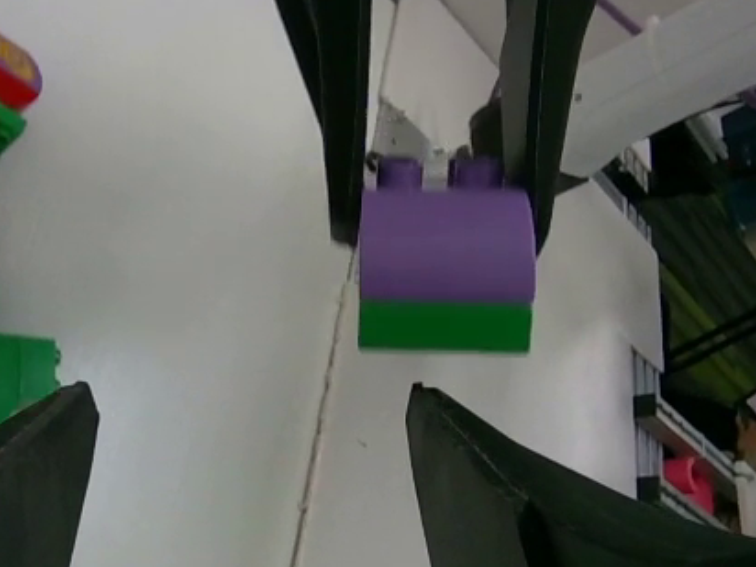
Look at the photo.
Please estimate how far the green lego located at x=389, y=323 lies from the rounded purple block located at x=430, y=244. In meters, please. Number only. 0.016
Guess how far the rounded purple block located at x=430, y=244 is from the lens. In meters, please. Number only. 0.132
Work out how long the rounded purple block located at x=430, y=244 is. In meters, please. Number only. 0.032
